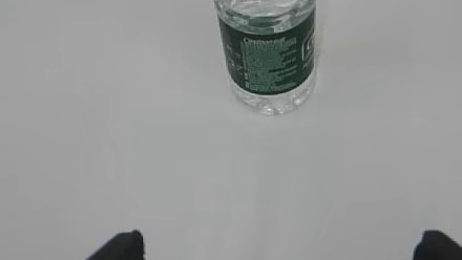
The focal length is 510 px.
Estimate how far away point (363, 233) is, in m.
0.298
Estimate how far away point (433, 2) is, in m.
0.403
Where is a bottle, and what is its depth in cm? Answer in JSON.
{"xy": [264, 13], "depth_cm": 27.5}
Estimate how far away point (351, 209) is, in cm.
30.7
